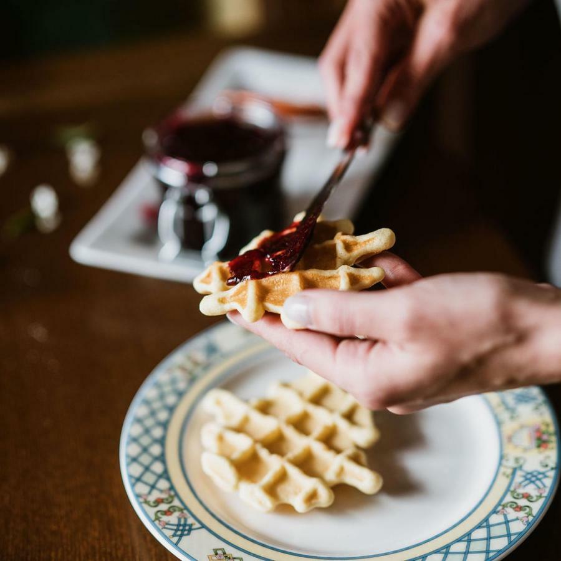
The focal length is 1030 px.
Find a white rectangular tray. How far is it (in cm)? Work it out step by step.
Pixel: (297, 177)
Edges: (75, 259), (384, 129)
Size in pixels = sqrt((384 - 75)^2 + (259 - 129)^2) = 335 px
Physical size ≈ 24.2 cm
Distance = focal length * physical size / size in pixels = 1030 * 24.2 / 335 = 74.4 cm
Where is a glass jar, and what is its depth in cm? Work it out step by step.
Pixel: (217, 174)
Edges: (204, 260), (237, 96)
Size in pixels = sqrt((237 - 204)^2 + (260 - 96)^2) = 167 px
Physical size ≈ 10.9 cm
Distance = focal length * physical size / size in pixels = 1030 * 10.9 / 167 = 67.2 cm
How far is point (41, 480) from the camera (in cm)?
54.7
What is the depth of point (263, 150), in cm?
66.4
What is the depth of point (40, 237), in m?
0.700
